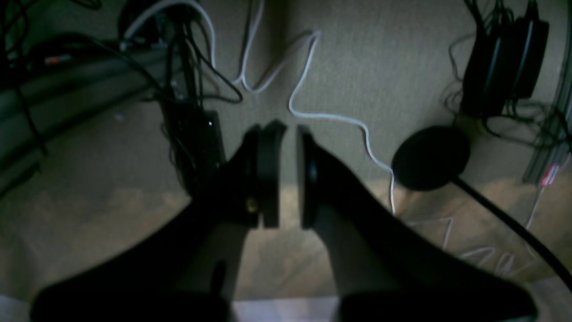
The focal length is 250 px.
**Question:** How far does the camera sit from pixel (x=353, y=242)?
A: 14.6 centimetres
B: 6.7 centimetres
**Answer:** B

